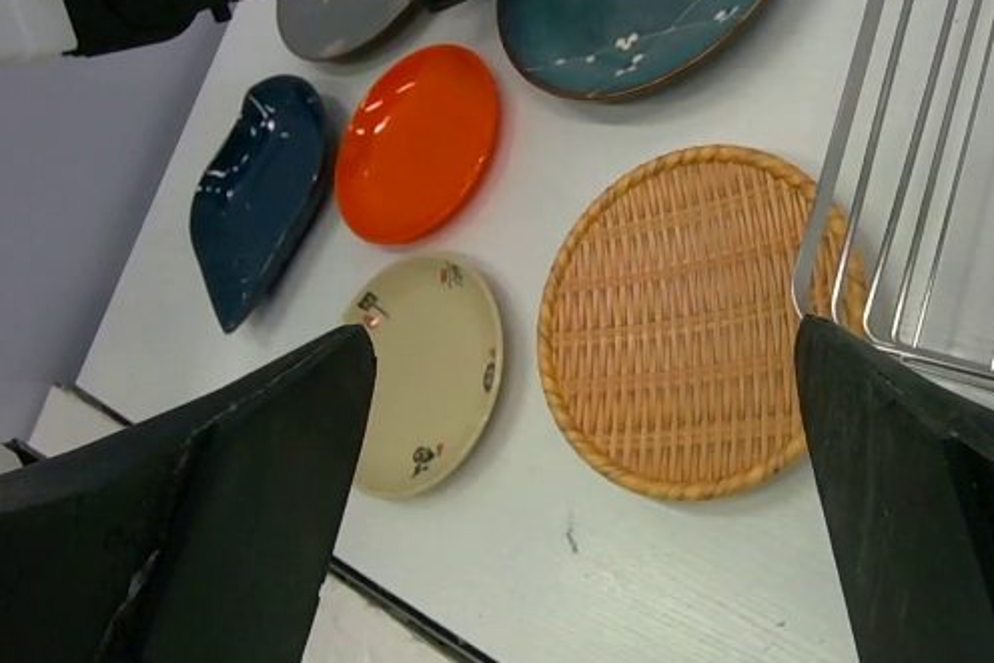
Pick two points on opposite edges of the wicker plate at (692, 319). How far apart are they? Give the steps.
Real span ≈ 17.5 cm
Edges: (668, 500), (679, 151)
Span in pixels = √((679 - 668)² + (500 - 151)²) = 349 px
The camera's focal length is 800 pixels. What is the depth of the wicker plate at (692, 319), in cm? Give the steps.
Depth = focal length · real span / span in pixels = 800 · 17.5 / 349 = 40.1 cm
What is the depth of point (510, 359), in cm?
46.5
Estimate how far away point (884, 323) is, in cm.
35.8
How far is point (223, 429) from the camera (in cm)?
9.4
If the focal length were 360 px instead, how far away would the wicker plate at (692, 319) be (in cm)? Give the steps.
Depth = focal length · real span / span in pixels = 360 · 17.5 / 349 = 18.1 cm
